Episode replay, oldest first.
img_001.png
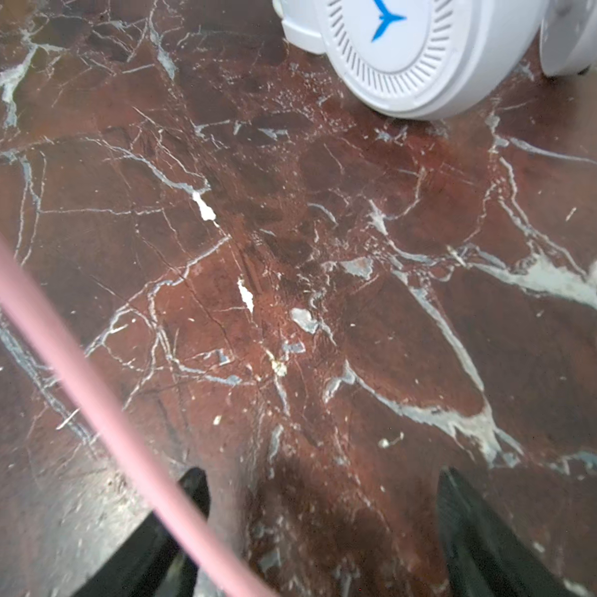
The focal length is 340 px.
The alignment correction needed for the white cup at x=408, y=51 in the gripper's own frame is 3.8 cm to the right and 10.7 cm up.
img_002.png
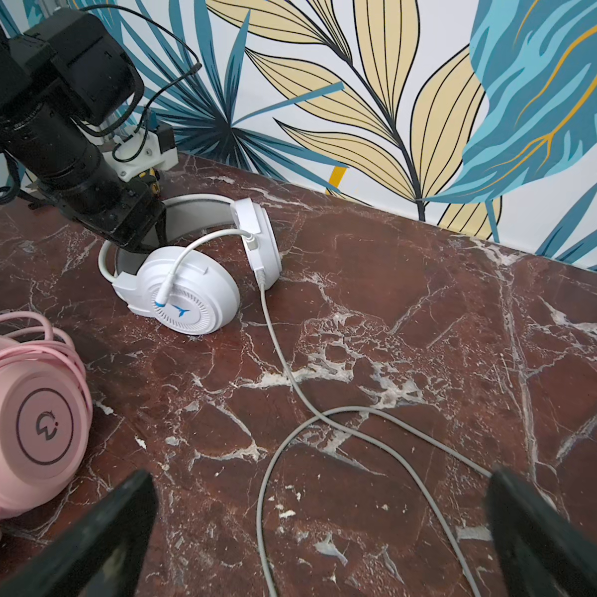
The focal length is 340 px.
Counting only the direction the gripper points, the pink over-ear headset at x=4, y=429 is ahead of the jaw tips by 9.8 cm.
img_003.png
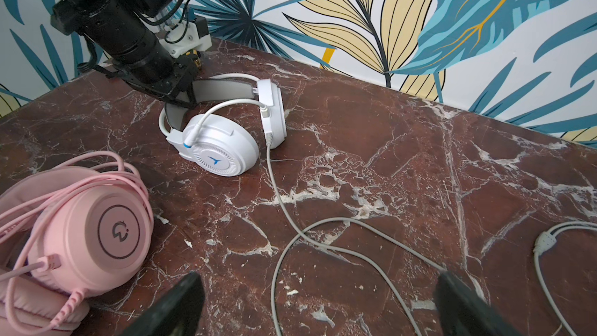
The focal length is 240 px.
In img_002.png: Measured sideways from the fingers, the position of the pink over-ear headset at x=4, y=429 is 20.2 cm to the left.
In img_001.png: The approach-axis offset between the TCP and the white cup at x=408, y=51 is 9.7 cm.
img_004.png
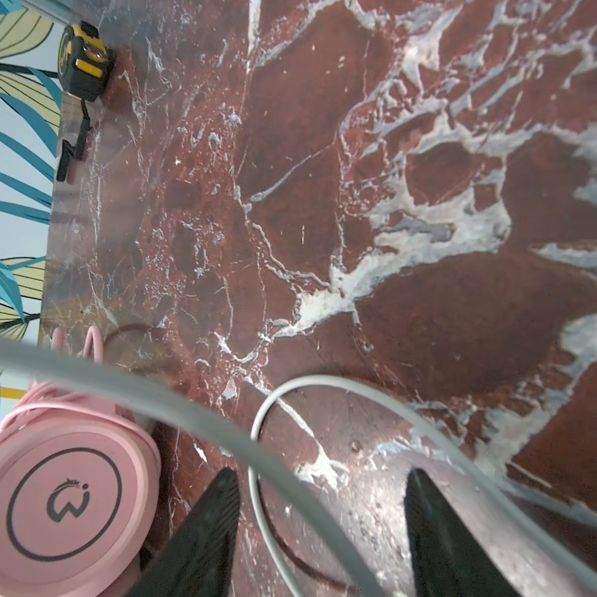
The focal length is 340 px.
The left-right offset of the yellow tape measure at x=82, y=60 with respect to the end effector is 22.9 cm to the left.
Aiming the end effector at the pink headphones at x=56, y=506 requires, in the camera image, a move down.
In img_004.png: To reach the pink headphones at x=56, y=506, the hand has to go left.
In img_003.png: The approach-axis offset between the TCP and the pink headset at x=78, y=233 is 9.4 cm.
